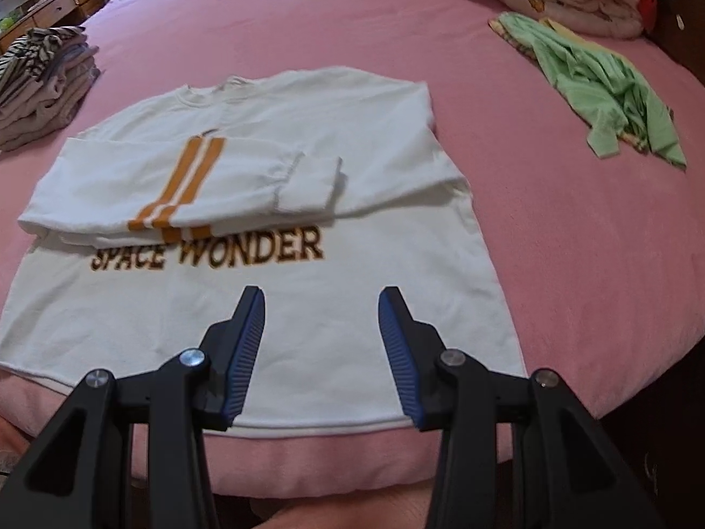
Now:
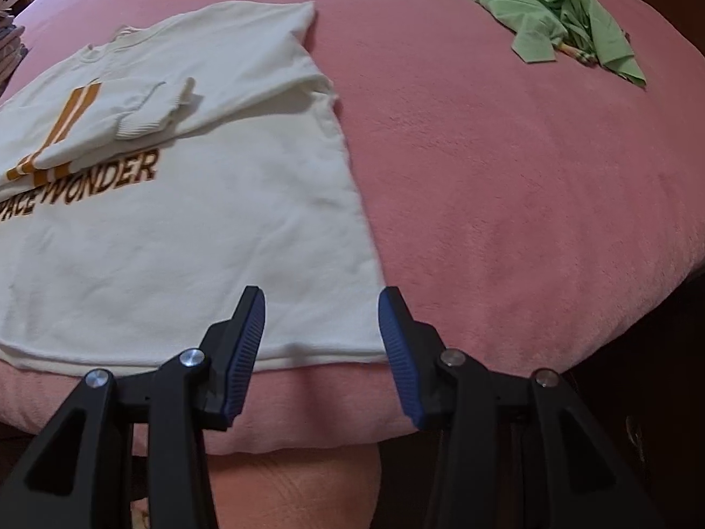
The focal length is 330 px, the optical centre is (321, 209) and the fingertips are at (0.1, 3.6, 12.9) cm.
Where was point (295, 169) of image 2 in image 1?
[453, 262]
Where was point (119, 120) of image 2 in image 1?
[276, 194]
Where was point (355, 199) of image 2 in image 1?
[500, 289]
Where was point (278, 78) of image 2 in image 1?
[428, 174]
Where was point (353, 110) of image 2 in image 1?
[482, 207]
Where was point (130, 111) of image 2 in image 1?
[280, 183]
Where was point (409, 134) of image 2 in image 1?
[524, 232]
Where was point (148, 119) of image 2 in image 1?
[312, 199]
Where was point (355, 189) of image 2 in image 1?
[498, 281]
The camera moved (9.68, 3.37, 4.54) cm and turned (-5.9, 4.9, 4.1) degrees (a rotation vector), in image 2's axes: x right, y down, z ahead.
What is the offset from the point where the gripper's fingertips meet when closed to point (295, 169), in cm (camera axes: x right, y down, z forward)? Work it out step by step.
In image 1: (453, 262)
Lens distortion: too large to triangulate
Depth by eye ~ 20.1 cm
Right of the camera = (x - centre x) * depth / focal length = (295 - 321) * 20.1 / 330 = -1.6 cm
Down from the camera = (y - centre y) * depth / focal length = (169 - 209) * 20.1 / 330 = -2.4 cm
From the fingertips = (right, down, depth) - fingertips = (-1.6, -2.4, 20.1) - (0.1, 3.6, 12.9) = (-1.7, -6.0, 7.2) cm
Would closing now pinch that exact spot? no
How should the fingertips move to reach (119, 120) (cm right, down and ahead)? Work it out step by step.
In image 1: (276, 194)
Lens distortion: too large to triangulate
Depth by eye ~ 21.6 cm
Right of the camera ~ -15.8 cm
Down from the camera ~ -6.9 cm
From the fingertips = (right, down, depth) - fingertips = (-15.8, -6.9, 21.6) - (0.1, 3.6, 12.9) = (-15.9, -10.5, 8.7) cm
Would closing now pinch that exact spot? no
